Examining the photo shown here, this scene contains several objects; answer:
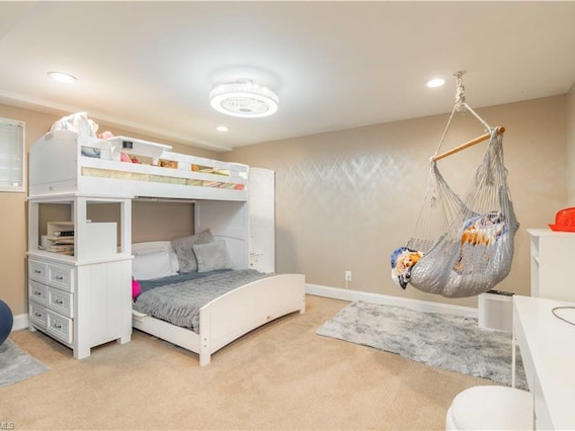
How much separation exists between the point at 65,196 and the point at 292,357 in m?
2.29

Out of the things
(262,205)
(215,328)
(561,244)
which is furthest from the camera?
(262,205)

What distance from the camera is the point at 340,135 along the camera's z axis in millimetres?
3934

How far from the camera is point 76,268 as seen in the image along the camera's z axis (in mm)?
2309

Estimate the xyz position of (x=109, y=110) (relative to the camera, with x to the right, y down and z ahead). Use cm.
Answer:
(-195, -116, 320)

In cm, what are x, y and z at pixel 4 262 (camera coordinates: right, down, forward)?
(-271, 45, 282)

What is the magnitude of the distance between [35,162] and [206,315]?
7.54 feet

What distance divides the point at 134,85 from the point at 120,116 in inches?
41.6

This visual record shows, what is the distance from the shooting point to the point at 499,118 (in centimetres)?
294

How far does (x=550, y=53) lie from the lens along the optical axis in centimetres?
196

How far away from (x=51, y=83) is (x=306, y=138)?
287cm

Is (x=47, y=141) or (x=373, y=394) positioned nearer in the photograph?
(x=373, y=394)

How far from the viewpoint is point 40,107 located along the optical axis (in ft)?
9.61

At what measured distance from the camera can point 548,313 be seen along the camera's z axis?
1177mm

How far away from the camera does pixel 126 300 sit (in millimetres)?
2602

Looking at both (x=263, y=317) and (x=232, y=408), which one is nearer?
(x=232, y=408)

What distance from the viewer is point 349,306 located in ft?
11.6

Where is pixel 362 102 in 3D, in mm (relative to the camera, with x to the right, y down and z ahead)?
(783, -1165, 2925)

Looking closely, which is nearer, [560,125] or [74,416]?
[74,416]

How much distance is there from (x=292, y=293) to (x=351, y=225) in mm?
1301

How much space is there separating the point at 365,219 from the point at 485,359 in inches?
76.7

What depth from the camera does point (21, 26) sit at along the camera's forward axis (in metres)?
1.76

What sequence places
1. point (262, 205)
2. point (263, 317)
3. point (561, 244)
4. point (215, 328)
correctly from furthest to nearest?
point (262, 205) → point (263, 317) → point (215, 328) → point (561, 244)
